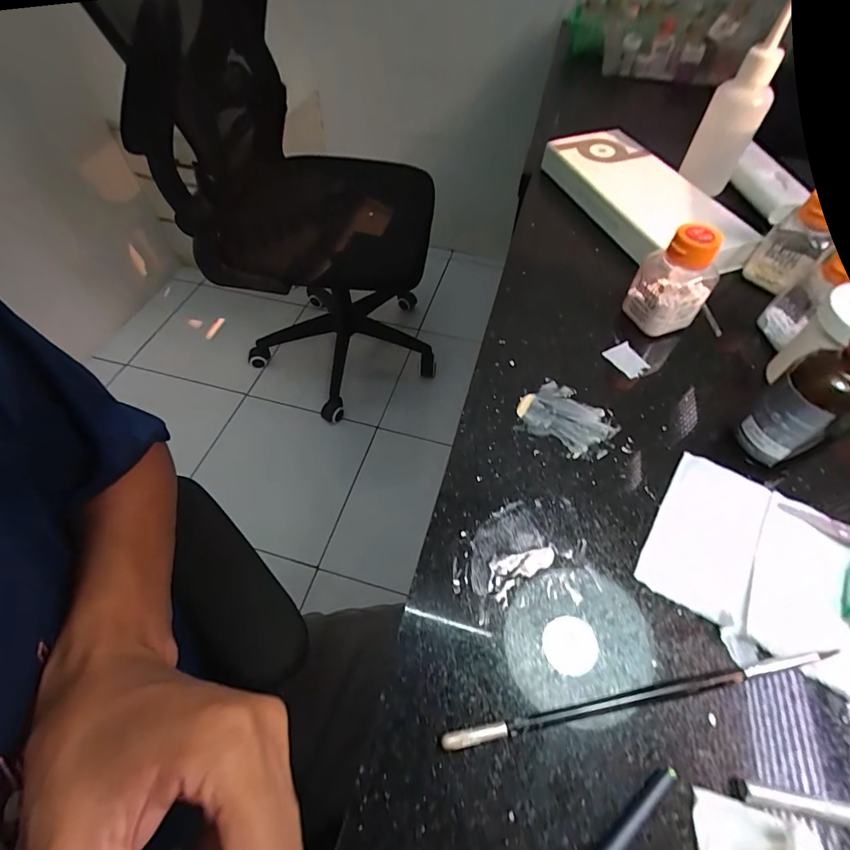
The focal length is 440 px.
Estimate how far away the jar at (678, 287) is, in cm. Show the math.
Endpoints: (707, 224), (644, 334)
True size ≈ 9.1 cm
Size in the image = √((707 − 644)² + (334 − 224)²) = 127 px
Depth = focal length × true size ÷ size in the image = 440 × 9.1 ÷ 127 = 31.5 cm
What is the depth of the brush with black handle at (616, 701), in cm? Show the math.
Endpoints: (441, 744), (839, 651)
True size ≈ 18.5 cm
Size in the image = √((839 − 441)² + (744 − 651)²) = 409 px
Depth = focal length × true size ÷ size in the image = 440 × 18.5 ÷ 409 = 19.9 cm
